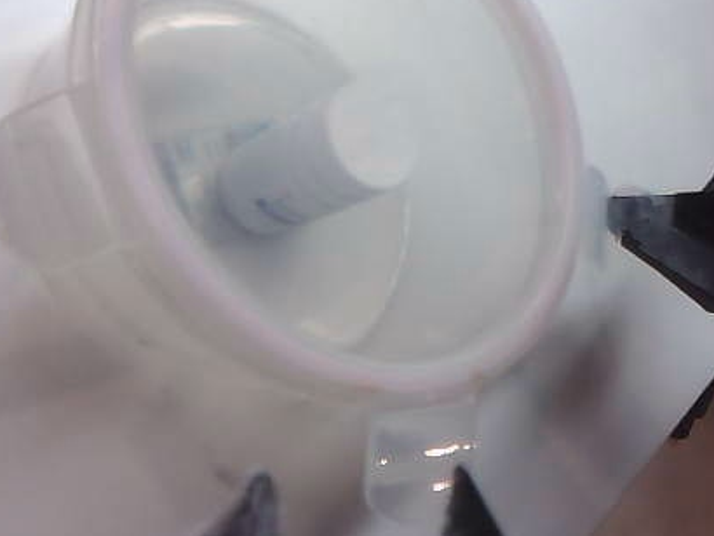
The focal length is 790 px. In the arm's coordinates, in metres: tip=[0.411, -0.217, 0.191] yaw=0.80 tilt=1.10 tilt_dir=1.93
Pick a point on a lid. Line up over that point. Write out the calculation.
Lid: pixel (340, 110)
Spot straight below the gripper: (15, 519)
Offset right in the image ≈ 0.039 m
Offset up in the image ≈ 0.103 m
Image right, in the arm's axes = (cos(yaw), sin(yaw)) = (cos(0.80), sin(0.80)) = (0.697, 0.717)
Image up, in the arm's axes = (-sin(yaw), cos(yaw)) = (-0.717, 0.697)
Move = offset right × image right + offset up × image up = 0.039 × (0.697, 0.717) + 0.103 × (-0.717, 0.697) = (-0.047, 0.100) m
Goal = tip + move = (0.411, -0.217) + (-0.047, 0.100) = (0.364, -0.117) m
Distance to move = √((-0.047)² + 0.100²) = 0.110 m
Lined up before moving (within 0.02 m)? 0.110 ≥ 0.02, so no
